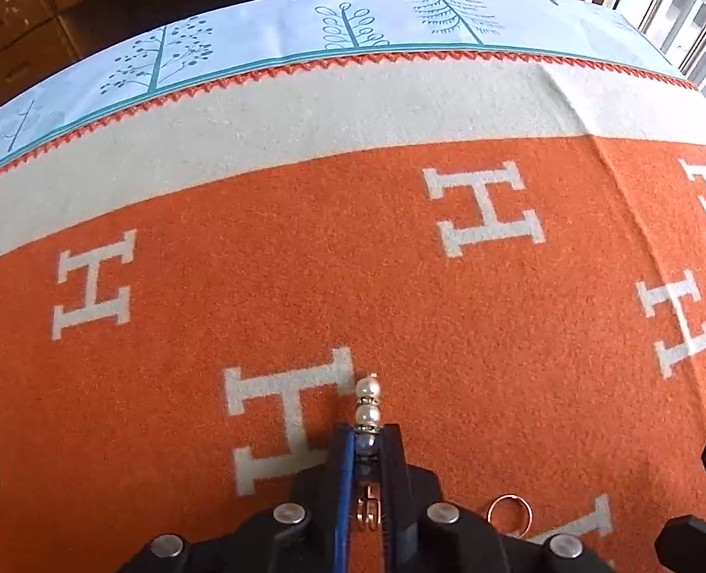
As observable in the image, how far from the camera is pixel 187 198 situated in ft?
0.546

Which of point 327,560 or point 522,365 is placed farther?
point 522,365

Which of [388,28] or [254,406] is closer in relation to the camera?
[254,406]

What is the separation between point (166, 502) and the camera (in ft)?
0.379

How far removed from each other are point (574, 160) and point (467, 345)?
0.118 m

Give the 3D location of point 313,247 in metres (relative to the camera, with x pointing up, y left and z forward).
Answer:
(0.015, 0.015, 0.154)

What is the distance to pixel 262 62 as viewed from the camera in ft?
0.687

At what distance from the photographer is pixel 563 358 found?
13.4 cm

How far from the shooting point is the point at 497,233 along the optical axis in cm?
15.6

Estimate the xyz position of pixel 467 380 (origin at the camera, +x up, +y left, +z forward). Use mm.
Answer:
(-32, -40, 132)

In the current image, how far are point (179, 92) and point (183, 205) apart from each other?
8.9 cm

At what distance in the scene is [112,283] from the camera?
0.151m

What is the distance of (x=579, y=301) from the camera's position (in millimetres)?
143

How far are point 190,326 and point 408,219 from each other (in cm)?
9.5

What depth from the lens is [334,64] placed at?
0.663 ft

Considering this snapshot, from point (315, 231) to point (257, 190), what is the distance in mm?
35

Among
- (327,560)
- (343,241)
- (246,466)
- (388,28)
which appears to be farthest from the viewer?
(388,28)

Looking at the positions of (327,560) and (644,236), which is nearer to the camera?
(327,560)

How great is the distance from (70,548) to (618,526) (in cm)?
21.9

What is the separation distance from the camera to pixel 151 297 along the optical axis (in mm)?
147

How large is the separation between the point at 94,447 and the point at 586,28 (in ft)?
1.405

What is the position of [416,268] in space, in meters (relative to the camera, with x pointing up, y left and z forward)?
(0.007, -0.024, 0.150)

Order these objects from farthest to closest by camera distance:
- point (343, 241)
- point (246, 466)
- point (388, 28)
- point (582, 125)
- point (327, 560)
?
point (388, 28)
point (582, 125)
point (343, 241)
point (246, 466)
point (327, 560)
